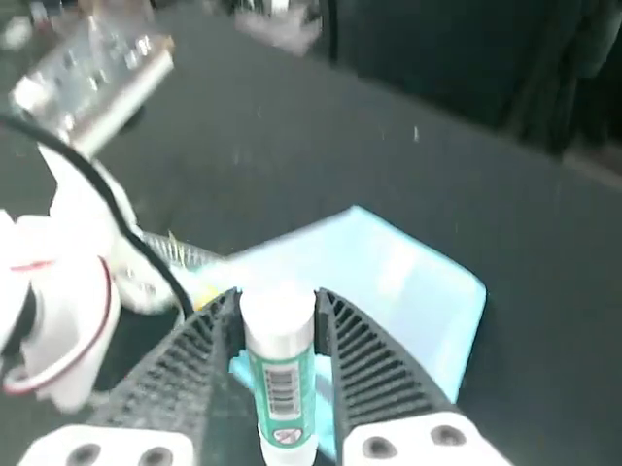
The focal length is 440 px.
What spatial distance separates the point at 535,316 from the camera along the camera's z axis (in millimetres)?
324

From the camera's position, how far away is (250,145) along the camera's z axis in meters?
0.444

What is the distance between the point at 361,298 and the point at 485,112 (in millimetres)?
478

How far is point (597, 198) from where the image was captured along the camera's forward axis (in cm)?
39.2

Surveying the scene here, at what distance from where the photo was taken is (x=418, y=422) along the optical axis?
7.8cm

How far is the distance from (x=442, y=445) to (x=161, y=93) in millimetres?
503

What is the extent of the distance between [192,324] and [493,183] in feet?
1.191

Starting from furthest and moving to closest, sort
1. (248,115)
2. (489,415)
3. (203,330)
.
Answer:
(248,115)
(489,415)
(203,330)

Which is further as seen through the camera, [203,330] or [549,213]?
[549,213]

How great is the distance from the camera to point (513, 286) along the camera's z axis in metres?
0.339

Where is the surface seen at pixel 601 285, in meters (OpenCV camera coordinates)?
(0.226, 0.044, 0.338)

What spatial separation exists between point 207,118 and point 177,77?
0.301ft

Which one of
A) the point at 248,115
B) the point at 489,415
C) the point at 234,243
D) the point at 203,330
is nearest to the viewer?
the point at 203,330

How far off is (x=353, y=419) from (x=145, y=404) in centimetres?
3.9

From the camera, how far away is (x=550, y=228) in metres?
0.372

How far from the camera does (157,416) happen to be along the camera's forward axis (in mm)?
81

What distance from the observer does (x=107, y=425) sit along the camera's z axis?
78 mm

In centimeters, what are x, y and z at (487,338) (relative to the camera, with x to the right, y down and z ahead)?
(13.0, 7.8, 31.6)

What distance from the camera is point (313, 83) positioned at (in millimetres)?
508

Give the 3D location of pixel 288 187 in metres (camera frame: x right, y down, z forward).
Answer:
(-0.016, -0.038, 0.405)

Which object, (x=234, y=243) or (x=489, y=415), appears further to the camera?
(x=234, y=243)

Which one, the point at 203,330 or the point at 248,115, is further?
the point at 248,115

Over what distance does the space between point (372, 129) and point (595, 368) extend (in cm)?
28.2
